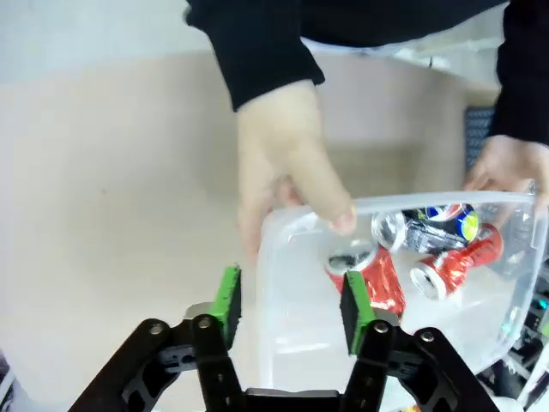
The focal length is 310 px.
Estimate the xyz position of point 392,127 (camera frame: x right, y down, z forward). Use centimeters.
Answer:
(17.5, -12.4, 43.0)

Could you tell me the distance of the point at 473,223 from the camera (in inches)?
10.73

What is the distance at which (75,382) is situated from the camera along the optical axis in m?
0.43

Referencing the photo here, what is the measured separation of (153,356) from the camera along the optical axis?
0.291 ft

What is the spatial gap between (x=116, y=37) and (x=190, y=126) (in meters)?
0.92

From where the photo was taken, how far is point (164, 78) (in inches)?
13.75

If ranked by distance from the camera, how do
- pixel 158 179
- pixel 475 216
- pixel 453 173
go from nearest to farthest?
pixel 475 216 < pixel 158 179 < pixel 453 173

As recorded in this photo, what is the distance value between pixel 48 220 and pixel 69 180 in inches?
2.76

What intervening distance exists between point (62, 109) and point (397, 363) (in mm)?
439

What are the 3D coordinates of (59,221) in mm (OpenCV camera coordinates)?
(-301, 14, 364)

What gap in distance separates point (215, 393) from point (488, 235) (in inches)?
12.72

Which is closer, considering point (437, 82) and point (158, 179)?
point (158, 179)

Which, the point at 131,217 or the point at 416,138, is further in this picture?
the point at 416,138

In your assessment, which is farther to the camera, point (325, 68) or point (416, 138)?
point (416, 138)

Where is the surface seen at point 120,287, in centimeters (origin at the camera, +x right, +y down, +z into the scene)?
(-22.5, 11.3, 40.7)

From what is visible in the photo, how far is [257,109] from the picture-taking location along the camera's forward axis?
199 millimetres

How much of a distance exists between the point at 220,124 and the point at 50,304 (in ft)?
1.27

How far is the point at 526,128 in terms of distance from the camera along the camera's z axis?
0.24 m

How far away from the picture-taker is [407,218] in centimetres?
28.4

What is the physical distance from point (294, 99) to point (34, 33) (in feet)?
4.34

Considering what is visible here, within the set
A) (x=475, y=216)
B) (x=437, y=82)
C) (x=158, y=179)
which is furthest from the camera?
(x=437, y=82)

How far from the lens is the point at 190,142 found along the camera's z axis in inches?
14.91

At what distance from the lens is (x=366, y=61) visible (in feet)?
1.29
